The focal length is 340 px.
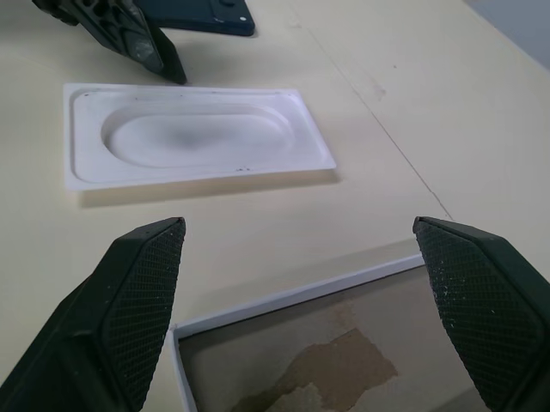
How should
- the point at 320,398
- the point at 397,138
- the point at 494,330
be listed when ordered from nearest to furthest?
the point at 494,330, the point at 320,398, the point at 397,138

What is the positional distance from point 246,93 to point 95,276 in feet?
0.811

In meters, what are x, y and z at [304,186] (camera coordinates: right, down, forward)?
(0.025, -0.014, 0.247)

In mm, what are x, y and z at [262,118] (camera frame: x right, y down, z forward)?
(-7, -73, 283)

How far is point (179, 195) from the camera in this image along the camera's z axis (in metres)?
0.214

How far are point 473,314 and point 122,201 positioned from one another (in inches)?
7.33

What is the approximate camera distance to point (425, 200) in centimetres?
27.4

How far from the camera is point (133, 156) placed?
0.733 ft

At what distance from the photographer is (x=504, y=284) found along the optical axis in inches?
2.53

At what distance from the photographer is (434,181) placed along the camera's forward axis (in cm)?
29.2

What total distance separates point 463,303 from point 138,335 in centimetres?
7.1

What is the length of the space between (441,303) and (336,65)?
1.104 feet

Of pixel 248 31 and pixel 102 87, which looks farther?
pixel 248 31

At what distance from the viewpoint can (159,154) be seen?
0.230 metres

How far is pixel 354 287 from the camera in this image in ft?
0.675

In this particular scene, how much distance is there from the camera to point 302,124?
0.941 feet

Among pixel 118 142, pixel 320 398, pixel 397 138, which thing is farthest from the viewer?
pixel 397 138

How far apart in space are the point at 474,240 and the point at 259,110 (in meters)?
0.231

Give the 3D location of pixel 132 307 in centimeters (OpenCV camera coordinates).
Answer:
(-2.7, 2.0, 6.5)

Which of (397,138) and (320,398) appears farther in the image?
(397,138)

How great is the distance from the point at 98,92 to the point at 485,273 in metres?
0.256

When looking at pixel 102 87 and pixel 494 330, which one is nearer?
pixel 494 330

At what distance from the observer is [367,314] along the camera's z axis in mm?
198
